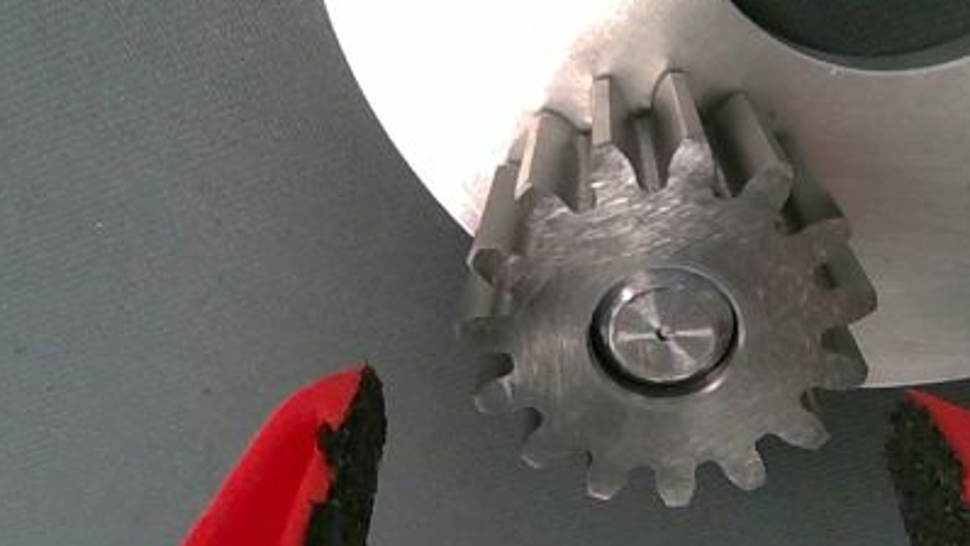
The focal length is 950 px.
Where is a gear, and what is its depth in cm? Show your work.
Position in the image: (666, 281)
Endpoints: (525, 142), (763, 435)
Size in pixels = √((763 − 525)² + (435 − 142)²) = 377 px
Real size ≈ 4.0 cm
Distance = focal length × real size / size in pixels = 950 × 4.0 / 377 = 10.1 cm
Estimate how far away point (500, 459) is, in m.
0.14
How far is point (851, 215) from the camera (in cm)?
11.7
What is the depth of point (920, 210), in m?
0.12
